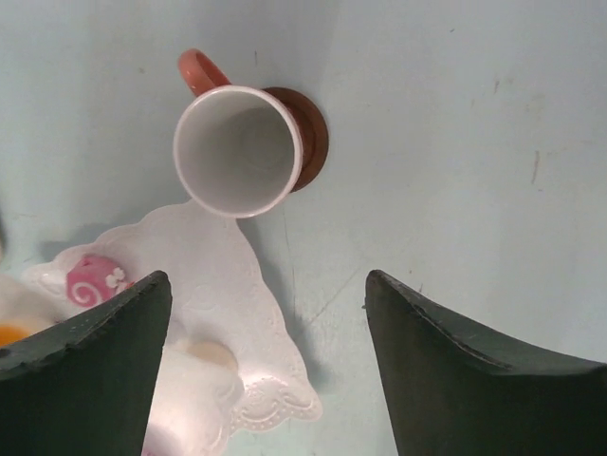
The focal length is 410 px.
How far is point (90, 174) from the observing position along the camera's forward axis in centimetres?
38.3

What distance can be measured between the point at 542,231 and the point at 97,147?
0.402m

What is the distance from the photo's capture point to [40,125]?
376 mm

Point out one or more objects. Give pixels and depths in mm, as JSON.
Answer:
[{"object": "matt brown coaster", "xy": [313, 123], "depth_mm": 340}, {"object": "stand", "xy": [241, 284], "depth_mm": 385}, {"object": "mug", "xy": [237, 151], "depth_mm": 341}, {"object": "tabletop", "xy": [451, 143], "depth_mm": 340}]

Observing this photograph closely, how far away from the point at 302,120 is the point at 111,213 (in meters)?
0.211

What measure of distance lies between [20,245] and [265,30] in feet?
1.113

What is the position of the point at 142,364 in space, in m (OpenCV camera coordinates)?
(-0.046, 0.039, 0.112)

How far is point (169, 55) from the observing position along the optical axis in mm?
345

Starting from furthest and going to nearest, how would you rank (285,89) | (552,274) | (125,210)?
1. (125,210)
2. (552,274)
3. (285,89)

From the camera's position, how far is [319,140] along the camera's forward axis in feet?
1.131

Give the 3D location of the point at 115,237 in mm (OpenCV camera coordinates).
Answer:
(-182, 10, 380)

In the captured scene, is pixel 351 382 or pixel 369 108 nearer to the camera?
pixel 369 108

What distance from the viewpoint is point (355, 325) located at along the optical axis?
39.3 cm

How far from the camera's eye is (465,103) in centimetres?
33.1

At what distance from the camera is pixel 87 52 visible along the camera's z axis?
35.2cm

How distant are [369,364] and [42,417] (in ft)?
1.213

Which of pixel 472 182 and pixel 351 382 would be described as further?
pixel 351 382

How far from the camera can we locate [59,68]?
359 millimetres
